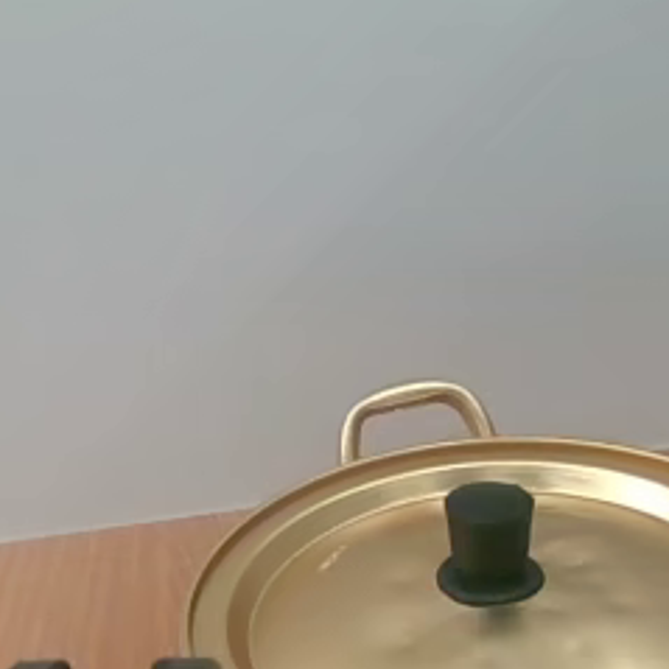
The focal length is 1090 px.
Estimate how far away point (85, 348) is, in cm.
47.7
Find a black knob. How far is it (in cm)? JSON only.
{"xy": [488, 569], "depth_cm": 28.1}
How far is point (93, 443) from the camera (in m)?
0.498
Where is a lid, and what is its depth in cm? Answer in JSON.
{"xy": [452, 631], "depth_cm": 27.4}
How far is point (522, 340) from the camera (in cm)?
48.1
